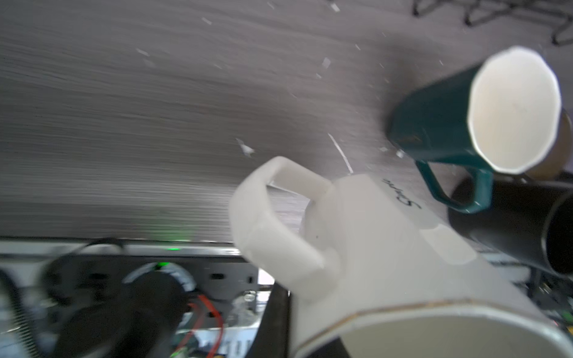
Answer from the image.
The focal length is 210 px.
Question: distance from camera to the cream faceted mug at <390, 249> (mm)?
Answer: I'd estimate 63 millimetres.

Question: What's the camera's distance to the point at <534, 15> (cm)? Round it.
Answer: Estimated at 26 centimetres.

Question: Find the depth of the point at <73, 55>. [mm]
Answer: It's 194 millimetres away.

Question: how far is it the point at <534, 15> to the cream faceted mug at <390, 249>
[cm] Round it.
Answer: 43 centimetres

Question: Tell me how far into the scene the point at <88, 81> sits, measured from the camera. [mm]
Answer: 199 millimetres.

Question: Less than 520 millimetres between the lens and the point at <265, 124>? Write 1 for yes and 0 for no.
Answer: 1

